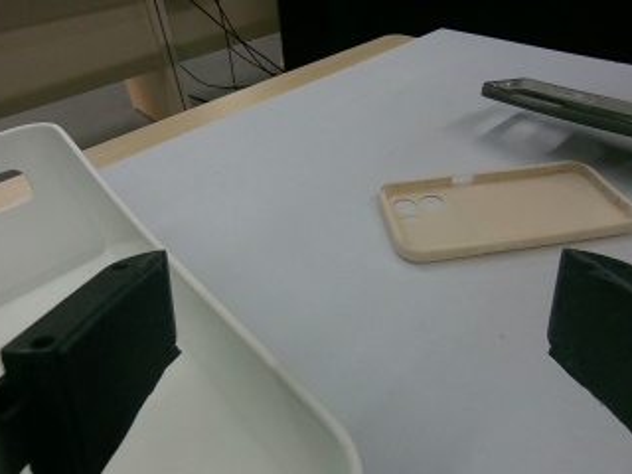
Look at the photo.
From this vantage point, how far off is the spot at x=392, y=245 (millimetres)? Roughly 292 mm from the viewpoint.
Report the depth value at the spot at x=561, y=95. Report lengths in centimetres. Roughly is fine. Roughly 34 cm.
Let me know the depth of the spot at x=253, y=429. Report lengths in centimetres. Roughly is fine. 19 cm from the camera.
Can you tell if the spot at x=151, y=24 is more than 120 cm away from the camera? yes
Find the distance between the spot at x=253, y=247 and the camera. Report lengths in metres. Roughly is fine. Estimated at 0.30 m.
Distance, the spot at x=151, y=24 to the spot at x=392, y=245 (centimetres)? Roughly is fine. Looks like 161 cm.
